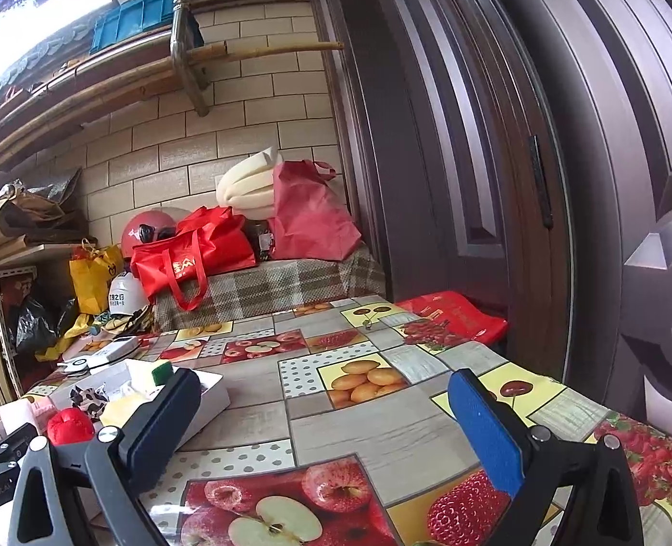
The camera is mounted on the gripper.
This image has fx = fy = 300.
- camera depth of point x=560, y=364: 361 millimeters
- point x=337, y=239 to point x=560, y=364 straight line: 664 millimeters
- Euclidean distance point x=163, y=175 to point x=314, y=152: 679 millimeters
